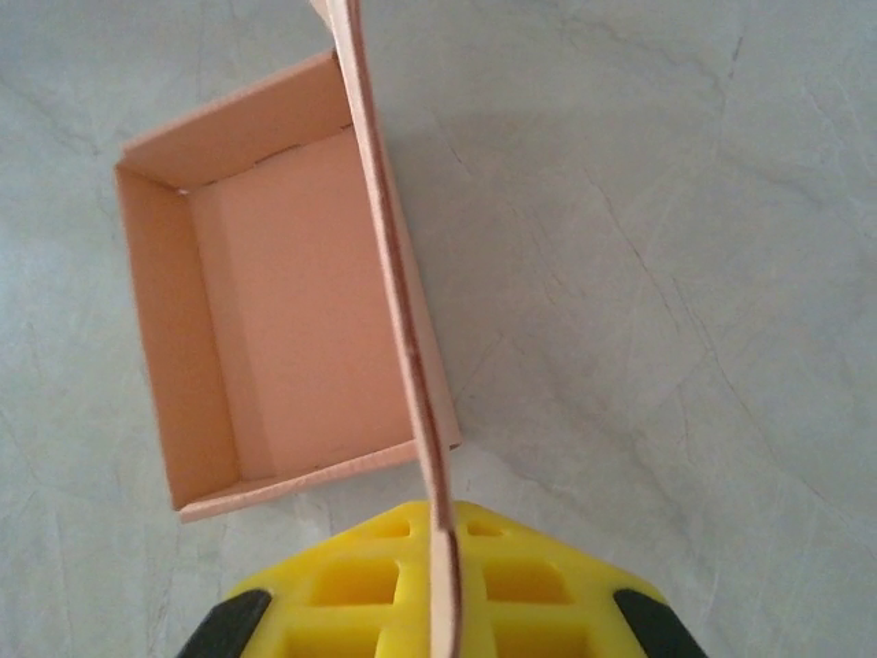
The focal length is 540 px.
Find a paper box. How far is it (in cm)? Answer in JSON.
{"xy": [276, 277], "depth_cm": 24.2}
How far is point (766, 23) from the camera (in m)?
0.205
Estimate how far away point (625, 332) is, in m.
0.203
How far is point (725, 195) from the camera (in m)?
0.200
